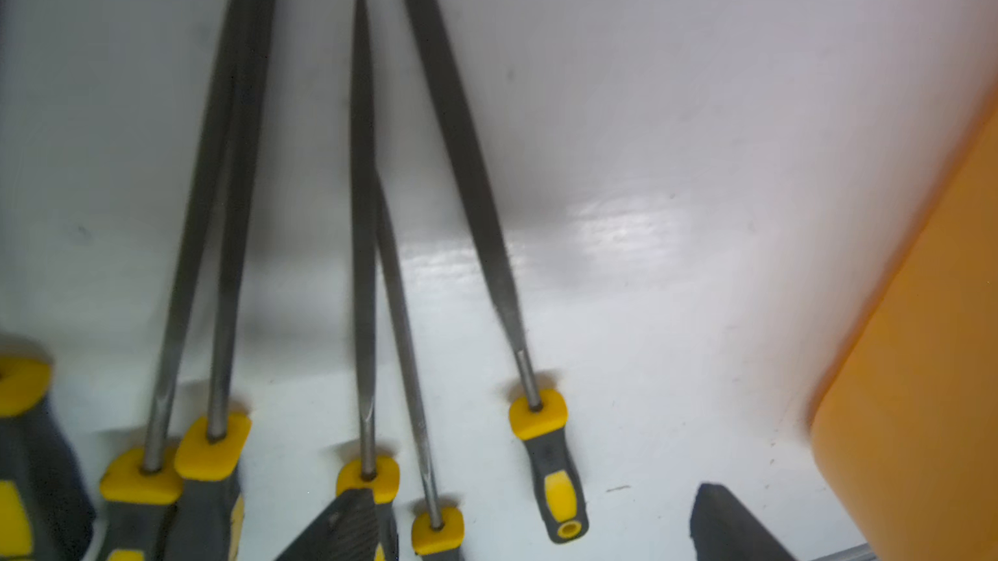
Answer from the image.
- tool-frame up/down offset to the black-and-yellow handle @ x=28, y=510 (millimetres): down 2
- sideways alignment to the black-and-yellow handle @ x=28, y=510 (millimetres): left 113
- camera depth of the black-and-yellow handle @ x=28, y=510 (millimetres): 96
